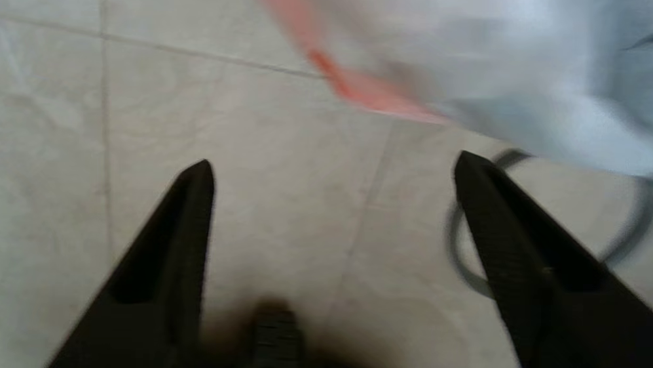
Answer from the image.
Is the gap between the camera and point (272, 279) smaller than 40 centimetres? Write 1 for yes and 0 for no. 0
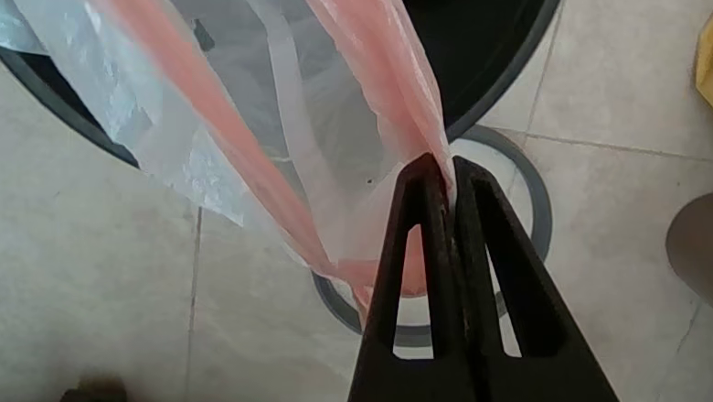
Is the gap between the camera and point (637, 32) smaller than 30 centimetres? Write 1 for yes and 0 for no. 0
